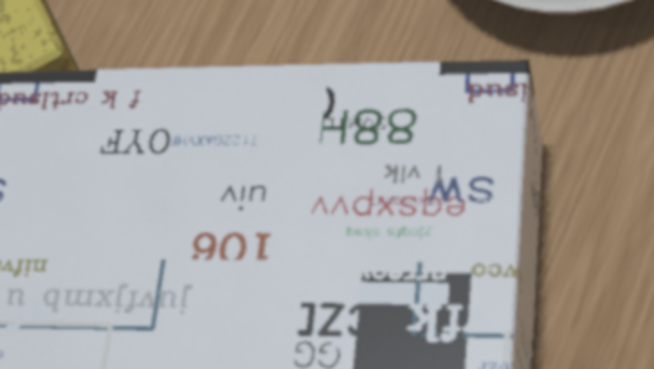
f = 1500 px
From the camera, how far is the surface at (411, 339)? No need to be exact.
Around 425 millimeters

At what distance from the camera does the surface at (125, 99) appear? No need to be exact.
Around 483 millimeters

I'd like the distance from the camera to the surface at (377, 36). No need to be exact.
Around 540 millimeters

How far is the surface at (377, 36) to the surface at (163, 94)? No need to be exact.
Around 95 millimeters

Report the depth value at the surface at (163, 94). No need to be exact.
Around 481 millimeters

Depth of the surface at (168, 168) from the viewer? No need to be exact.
Around 468 millimeters

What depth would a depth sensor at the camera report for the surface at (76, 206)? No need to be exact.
Around 469 millimeters

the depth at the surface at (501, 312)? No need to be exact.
Around 423 millimeters

